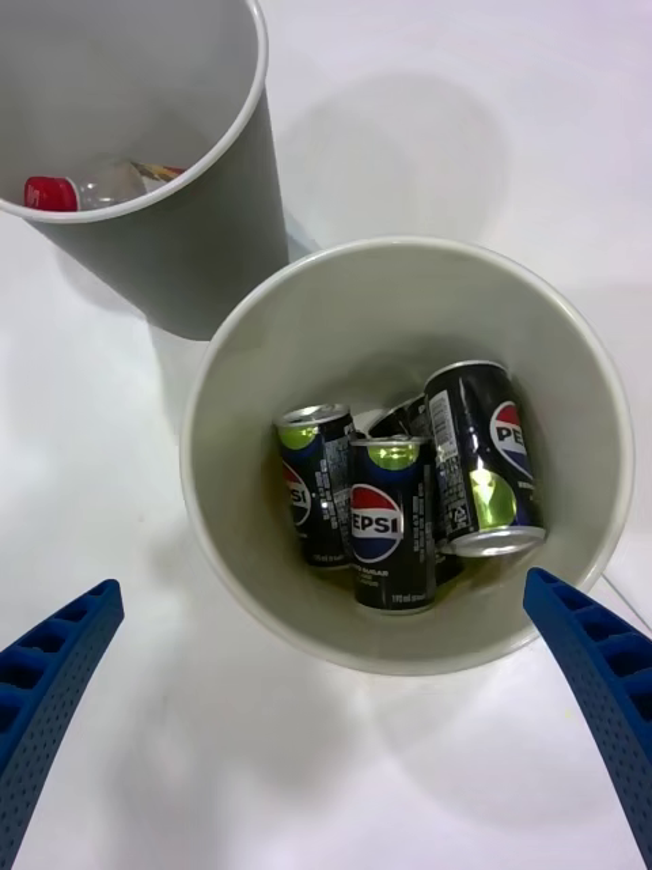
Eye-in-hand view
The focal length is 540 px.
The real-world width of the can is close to 5.0 cm.
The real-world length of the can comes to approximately 11.3 cm.
